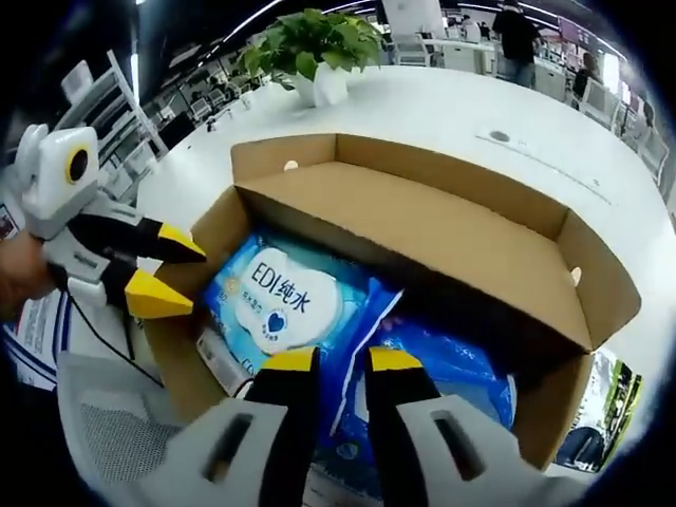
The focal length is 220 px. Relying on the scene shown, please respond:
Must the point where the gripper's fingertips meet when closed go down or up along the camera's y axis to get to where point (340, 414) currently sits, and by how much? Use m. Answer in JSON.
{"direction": "down", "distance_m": 0.032}

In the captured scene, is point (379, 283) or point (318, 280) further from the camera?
point (318, 280)

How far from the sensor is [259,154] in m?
0.204

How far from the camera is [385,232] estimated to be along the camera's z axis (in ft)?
0.397

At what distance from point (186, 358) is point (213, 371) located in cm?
2.7

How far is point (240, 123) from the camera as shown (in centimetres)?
69.7

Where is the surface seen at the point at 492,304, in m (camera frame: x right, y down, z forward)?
(0.070, 0.025, 0.082)

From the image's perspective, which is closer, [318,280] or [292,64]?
[318,280]

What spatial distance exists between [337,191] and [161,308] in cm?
15.7

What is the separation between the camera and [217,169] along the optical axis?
1.540ft

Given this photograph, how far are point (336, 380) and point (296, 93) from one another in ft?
3.173

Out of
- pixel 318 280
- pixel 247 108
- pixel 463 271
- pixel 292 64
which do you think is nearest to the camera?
pixel 463 271

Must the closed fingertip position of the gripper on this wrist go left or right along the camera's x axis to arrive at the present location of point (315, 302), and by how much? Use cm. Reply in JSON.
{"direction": "left", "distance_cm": 2.7}

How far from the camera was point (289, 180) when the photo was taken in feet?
0.661

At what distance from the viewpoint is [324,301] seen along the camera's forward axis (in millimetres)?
141

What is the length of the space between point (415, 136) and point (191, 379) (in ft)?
1.385

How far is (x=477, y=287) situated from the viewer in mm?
84

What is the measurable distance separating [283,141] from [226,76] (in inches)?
260.44

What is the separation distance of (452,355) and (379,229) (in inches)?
3.27

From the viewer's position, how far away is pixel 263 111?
694mm

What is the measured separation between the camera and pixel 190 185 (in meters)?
0.479

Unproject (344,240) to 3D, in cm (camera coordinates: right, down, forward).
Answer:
(0.4, -0.6, 13.1)

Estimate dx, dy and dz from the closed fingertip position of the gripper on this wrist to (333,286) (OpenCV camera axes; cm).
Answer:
(-1.5, -3.1, 1.7)

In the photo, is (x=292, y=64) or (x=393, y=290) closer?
(x=393, y=290)

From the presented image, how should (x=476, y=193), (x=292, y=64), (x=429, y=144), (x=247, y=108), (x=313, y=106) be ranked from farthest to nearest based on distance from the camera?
(x=247, y=108), (x=313, y=106), (x=292, y=64), (x=429, y=144), (x=476, y=193)

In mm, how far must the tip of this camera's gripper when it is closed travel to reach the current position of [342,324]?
14

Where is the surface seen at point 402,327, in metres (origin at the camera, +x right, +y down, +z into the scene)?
(0.038, 0.046, 0.123)
